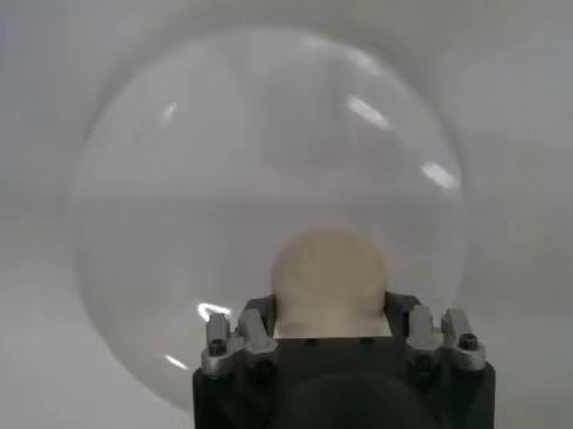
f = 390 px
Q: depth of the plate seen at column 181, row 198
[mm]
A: Maybe 330 mm.
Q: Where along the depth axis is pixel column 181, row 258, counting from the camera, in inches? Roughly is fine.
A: Roughly 13 in.
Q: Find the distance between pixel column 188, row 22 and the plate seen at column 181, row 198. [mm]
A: About 155 mm apart.
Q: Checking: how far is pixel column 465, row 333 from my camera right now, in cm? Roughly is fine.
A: Around 15 cm.
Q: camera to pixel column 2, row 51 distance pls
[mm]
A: Around 342 mm.
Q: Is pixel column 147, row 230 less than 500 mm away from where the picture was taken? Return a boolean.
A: true
